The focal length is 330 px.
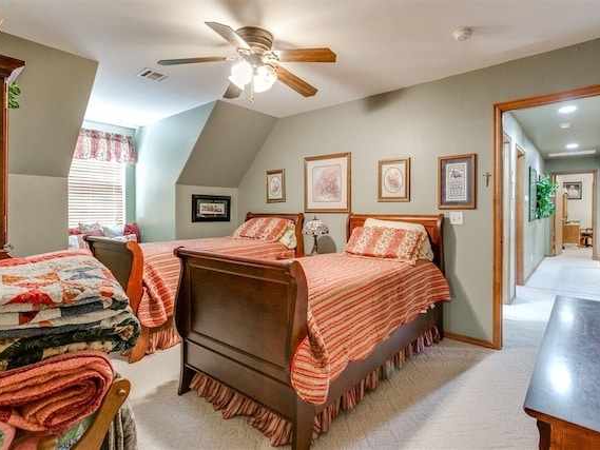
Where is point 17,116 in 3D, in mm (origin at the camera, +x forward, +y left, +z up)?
(3105, 2537, 978)

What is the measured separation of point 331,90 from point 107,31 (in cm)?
198

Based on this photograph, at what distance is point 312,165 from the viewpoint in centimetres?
416

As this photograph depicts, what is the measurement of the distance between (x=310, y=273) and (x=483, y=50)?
219cm

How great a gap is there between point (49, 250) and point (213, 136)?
2.18 m

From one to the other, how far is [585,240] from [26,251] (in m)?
13.0

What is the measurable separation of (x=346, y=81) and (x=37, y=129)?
3.01 m

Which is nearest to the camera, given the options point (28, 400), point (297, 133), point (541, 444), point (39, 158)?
point (28, 400)

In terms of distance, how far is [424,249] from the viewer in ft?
9.86

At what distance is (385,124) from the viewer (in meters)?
3.50

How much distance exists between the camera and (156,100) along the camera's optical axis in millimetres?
3868

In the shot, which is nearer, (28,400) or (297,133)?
(28,400)

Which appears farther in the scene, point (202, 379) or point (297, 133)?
point (297, 133)

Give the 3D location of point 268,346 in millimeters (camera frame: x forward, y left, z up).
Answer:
(1699, 158, -618)

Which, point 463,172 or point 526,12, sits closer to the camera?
point 526,12

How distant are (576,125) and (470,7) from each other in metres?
3.91

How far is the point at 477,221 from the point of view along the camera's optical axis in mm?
2933

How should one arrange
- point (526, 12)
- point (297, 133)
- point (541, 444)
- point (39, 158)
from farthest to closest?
point (297, 133)
point (39, 158)
point (526, 12)
point (541, 444)

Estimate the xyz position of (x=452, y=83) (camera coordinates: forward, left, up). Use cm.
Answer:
(304, -143, 132)

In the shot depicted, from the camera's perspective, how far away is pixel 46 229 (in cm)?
356

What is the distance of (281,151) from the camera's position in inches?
180

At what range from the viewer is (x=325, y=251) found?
161 inches

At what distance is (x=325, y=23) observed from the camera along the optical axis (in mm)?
2190
